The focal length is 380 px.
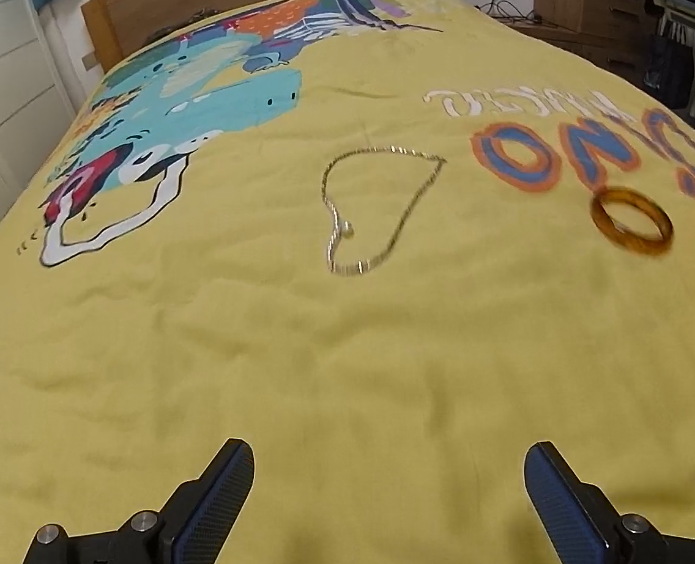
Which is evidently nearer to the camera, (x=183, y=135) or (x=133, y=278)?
(x=133, y=278)

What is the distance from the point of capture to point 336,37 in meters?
0.761

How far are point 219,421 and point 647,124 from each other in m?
0.561

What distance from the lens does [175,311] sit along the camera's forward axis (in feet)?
0.803

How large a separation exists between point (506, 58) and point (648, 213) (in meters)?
0.465

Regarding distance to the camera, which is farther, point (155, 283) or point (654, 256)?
point (155, 283)

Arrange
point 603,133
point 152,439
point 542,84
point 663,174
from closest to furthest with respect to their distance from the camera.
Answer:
point 152,439
point 663,174
point 603,133
point 542,84

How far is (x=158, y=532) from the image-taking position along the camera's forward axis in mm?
62

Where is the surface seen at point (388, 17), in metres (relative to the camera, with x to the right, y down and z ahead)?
(0.094, -0.818, 0.940)

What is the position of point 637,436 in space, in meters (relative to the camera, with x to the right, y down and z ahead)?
(0.143, 0.072, 0.133)

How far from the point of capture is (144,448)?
182 mm

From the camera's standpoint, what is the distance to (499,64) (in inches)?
20.47

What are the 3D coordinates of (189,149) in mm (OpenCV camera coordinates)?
(-197, -170, 422)

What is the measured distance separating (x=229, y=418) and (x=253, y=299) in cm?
7.9

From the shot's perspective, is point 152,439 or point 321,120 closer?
point 152,439

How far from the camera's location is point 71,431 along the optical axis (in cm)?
19.8

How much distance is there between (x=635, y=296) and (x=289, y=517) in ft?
0.784

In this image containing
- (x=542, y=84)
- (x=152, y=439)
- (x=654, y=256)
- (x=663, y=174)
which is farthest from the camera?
(x=542, y=84)

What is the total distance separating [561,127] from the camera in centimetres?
33.2

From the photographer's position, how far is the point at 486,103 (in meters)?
0.387

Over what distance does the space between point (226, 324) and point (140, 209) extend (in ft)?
0.728

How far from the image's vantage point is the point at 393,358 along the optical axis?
7.46 inches

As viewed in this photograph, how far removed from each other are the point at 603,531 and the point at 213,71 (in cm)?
98.0
